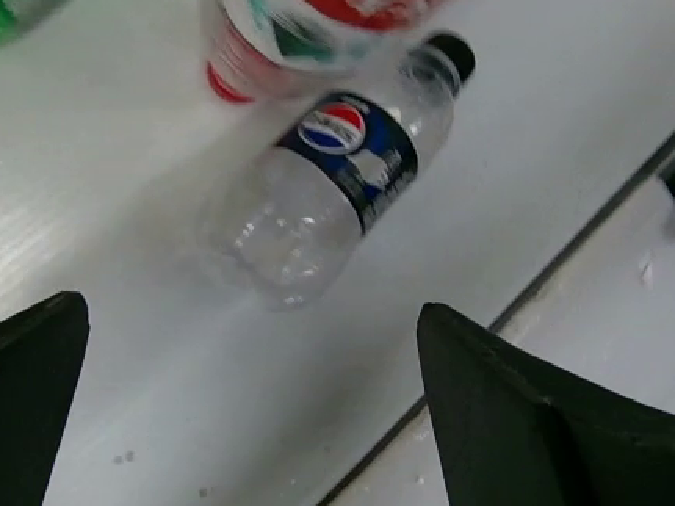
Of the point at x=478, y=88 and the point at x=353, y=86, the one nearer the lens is the point at x=353, y=86.
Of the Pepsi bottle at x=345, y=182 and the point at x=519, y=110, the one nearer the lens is the Pepsi bottle at x=345, y=182.
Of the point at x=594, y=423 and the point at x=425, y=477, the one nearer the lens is the point at x=594, y=423.
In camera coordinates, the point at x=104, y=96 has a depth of 26 centimeters.
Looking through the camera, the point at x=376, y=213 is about 25 centimeters away.
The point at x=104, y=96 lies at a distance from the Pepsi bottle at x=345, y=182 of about 12 centimeters.
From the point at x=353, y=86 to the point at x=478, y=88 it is 10 centimeters.
